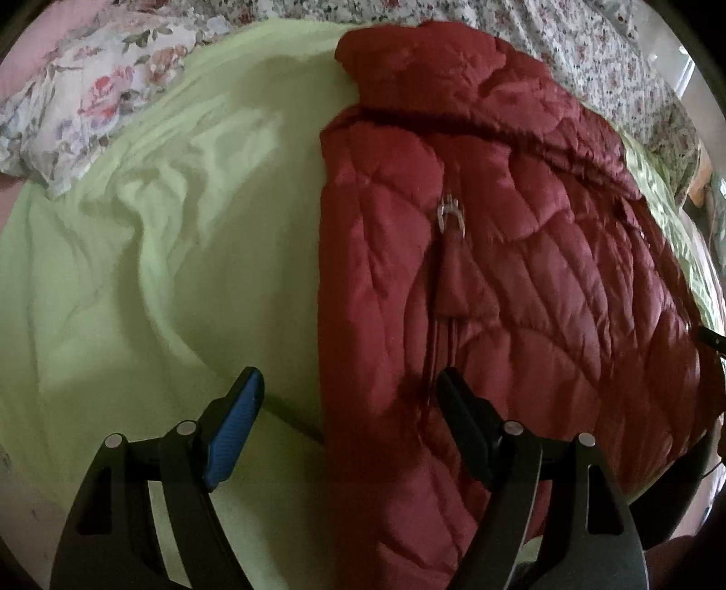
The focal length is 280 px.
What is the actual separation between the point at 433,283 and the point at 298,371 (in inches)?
3.39

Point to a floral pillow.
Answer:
(90, 90)

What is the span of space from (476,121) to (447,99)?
1.22 inches

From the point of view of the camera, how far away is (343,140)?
0.615 feet

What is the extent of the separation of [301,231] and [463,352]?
0.403 ft

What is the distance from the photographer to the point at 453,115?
0.184 metres

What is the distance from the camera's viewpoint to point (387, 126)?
194 millimetres

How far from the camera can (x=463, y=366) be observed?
125 millimetres

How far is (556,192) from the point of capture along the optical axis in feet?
0.620

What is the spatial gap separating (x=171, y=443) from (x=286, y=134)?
24.5 cm

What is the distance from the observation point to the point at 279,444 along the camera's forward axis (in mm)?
126

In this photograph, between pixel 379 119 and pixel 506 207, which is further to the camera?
pixel 379 119

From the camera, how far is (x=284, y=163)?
202 mm

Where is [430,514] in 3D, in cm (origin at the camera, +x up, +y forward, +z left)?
(-9.1, 8.7, -3.3)

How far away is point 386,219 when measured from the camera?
0.146m

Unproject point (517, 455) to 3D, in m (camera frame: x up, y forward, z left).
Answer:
(-0.043, 0.056, -0.045)

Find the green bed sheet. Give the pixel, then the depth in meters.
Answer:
(135, 273), 0.148 meters

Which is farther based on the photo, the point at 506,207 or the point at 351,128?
the point at 351,128

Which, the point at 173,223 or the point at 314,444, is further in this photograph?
the point at 173,223
